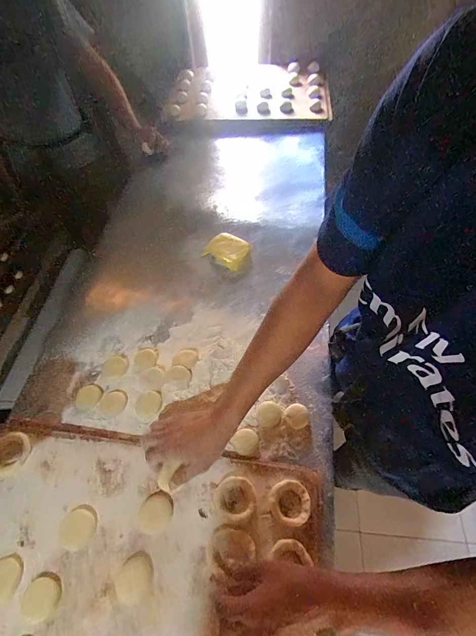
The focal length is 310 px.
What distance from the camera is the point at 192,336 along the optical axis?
2.233 feet

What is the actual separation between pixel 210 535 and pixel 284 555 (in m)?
0.114

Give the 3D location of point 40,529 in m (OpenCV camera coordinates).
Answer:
(-0.311, 0.332, 0.487)

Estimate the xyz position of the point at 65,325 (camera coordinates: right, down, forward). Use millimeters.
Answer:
(-399, 17, 714)

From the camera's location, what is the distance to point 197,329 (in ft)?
2.261

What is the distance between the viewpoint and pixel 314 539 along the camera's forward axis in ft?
1.551

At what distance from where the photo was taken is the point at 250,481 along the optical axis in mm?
516

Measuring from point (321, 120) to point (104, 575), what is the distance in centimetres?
148.4

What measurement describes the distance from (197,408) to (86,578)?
28.5cm

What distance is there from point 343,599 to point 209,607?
0.191m

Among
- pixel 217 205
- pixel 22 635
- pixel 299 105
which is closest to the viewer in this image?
pixel 22 635

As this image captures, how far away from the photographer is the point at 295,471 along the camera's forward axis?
1.747ft

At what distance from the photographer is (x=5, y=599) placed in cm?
44.4

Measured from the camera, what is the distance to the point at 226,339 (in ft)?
2.223

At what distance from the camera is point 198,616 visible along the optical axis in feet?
1.410

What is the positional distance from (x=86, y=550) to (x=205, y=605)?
0.641ft

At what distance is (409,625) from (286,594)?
5.34 inches

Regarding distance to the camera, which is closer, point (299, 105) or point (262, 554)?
point (262, 554)

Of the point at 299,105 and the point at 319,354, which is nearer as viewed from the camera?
the point at 319,354

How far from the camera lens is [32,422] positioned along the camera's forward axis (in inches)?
23.06

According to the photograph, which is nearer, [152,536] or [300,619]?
[300,619]

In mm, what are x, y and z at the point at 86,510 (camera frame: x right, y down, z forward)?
(-245, 312, 501)

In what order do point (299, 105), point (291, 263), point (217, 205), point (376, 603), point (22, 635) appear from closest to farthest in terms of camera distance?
1. point (376, 603)
2. point (22, 635)
3. point (291, 263)
4. point (217, 205)
5. point (299, 105)
